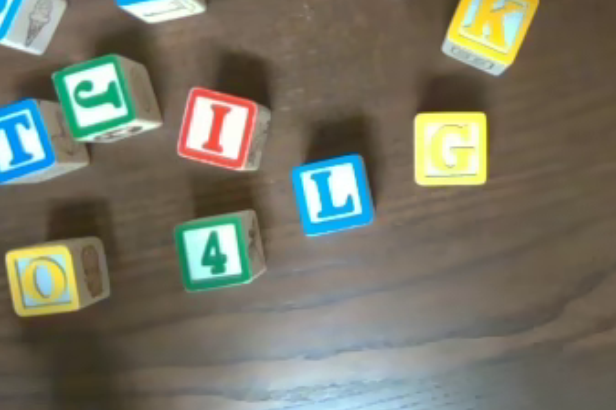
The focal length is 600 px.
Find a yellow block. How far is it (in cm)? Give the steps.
Location: (450, 132)
Opposite edges: (415, 149), (487, 149)
Span in pixels = 487 - 415 = 72 px
Real span ≈ 3.0 cm
Depth = focal length * real span / span in pixels = 600 * 3.0 / 72 = 25.0 cm
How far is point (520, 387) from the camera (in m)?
0.294
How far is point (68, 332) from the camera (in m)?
0.296
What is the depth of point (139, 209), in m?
0.289
